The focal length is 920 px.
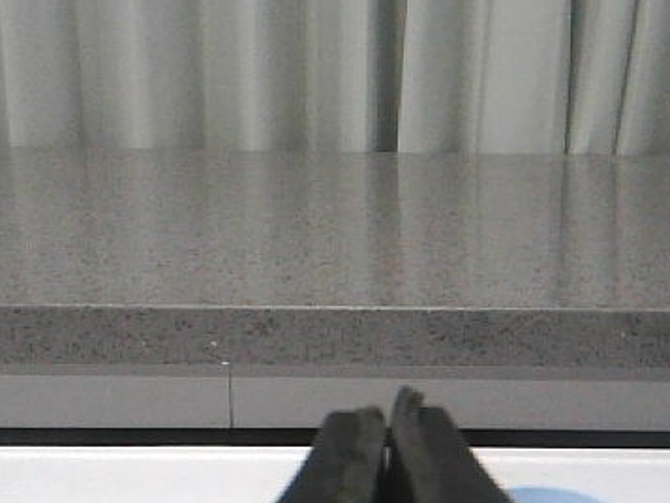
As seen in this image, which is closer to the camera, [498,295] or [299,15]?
[498,295]

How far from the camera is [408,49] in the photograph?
1.140 metres

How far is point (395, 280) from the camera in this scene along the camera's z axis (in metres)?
0.617

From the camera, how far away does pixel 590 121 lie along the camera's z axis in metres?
1.150

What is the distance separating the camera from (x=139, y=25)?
112.5 centimetres

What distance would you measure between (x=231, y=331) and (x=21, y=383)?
0.140 m

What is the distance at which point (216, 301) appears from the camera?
1.907 feet

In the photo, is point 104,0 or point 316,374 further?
point 104,0

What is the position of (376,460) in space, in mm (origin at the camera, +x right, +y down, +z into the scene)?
(5, 25, 111)

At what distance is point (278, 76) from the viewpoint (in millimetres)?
1156

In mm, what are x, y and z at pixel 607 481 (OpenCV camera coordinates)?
(164, 138, 546)

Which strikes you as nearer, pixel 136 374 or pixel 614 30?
pixel 136 374

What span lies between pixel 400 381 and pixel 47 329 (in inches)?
8.70

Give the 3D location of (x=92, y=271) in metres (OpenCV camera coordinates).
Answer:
(-0.166, 0.014, 0.646)

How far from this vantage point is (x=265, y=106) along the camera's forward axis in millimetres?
1154

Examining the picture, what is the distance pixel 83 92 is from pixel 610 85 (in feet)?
2.178

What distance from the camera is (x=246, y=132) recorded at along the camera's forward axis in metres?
1.161

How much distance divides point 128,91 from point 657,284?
2.461 feet

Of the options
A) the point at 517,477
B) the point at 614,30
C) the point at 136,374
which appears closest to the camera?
the point at 517,477

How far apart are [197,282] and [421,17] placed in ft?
2.061

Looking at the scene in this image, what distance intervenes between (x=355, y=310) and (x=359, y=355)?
0.099 ft

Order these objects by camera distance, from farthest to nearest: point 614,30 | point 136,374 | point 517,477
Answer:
point 614,30, point 136,374, point 517,477

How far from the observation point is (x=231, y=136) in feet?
3.861
